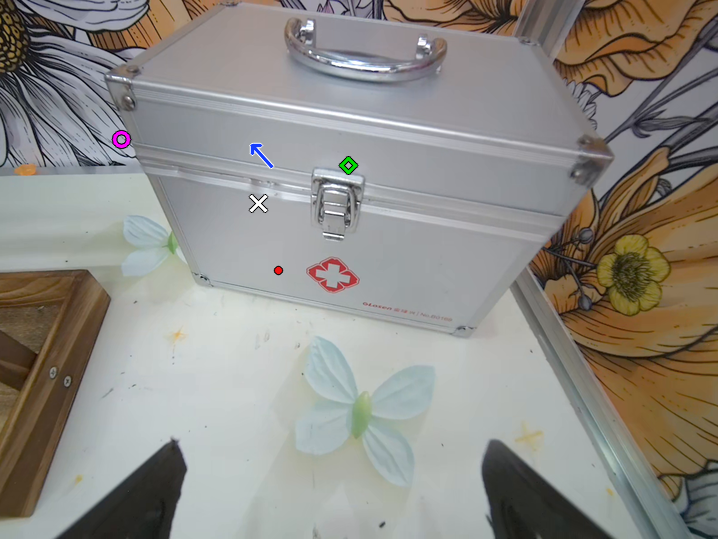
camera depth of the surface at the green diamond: 7 inches
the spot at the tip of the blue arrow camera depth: 6 inches
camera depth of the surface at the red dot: 9 inches
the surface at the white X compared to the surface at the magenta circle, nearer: The surface at the white X
